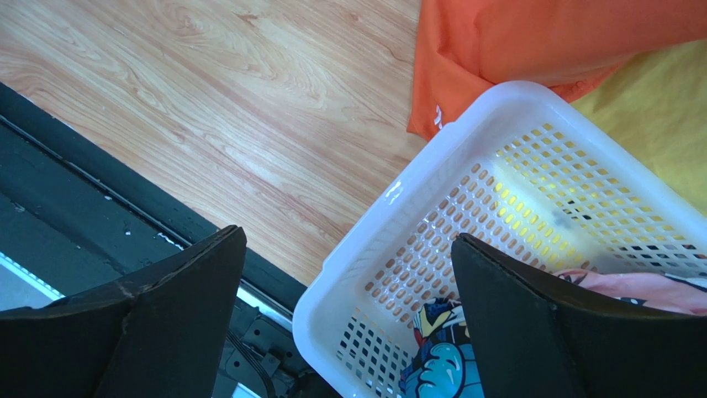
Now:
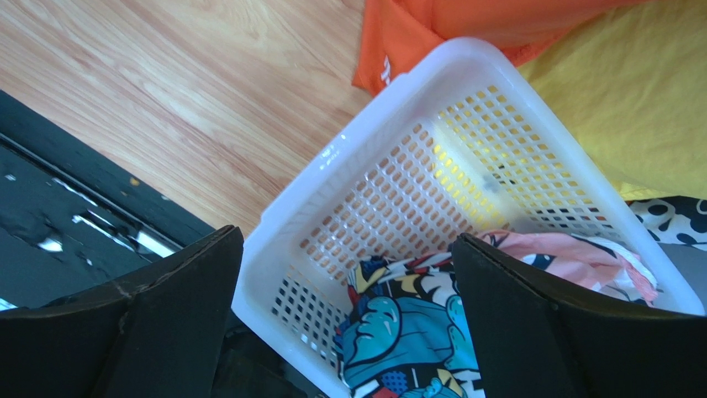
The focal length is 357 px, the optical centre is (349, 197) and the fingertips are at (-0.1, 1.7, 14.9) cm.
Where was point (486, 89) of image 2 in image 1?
[541, 127]
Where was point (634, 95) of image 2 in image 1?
out of view
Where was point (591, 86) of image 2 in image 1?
[665, 113]
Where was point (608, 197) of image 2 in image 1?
[703, 232]
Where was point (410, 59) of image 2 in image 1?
[459, 105]
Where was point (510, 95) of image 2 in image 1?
[567, 132]
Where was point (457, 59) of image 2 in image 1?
[505, 102]
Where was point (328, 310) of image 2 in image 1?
[395, 353]
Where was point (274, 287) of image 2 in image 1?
[339, 330]
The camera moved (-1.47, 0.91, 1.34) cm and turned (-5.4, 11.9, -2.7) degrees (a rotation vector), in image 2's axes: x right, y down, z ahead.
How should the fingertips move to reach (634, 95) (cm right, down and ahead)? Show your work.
In image 1: out of view, so can't triangulate
Depth ≈ 23.6 cm
Right of the camera ≈ 19.2 cm
Down from the camera ≈ -6.8 cm
From the fingertips = (right, down, depth) - fingertips = (19.2, -6.8, 23.6) - (-0.1, 1.7, 14.9) = (19.3, -8.5, 8.7) cm
Is that point where the fingertips would close? no
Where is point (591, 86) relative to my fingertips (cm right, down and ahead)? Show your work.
In image 1: (665, 113)
Lens distortion: small
Corrected for the turn = (665, 113) rotated by (5.4, -11.9, 2.7) degrees = (561, 103)
Shift in x = 561 - 591 = -30 px
Pixels from centre = 561 - 349 = 212 px
Depth = (focal length * move right - pixels from centre * move ahead) / shift = (357 * (-1.47) - 212 * 1.34) / (-30) = (-524.79 - 284.08) / (-30) = -808.87 / (-30) = 27.0 cm
Right of the camera ≈ 18.6 cm
Down from the camera ≈ -8.5 cm
From the fingertips = (right, down, depth) - fingertips = (18.6, -8.5, 27.0) - (-0.1, 1.7, 14.9) = (18.7, -10.2, 12.1) cm
Is that point where the fingertips would close? no
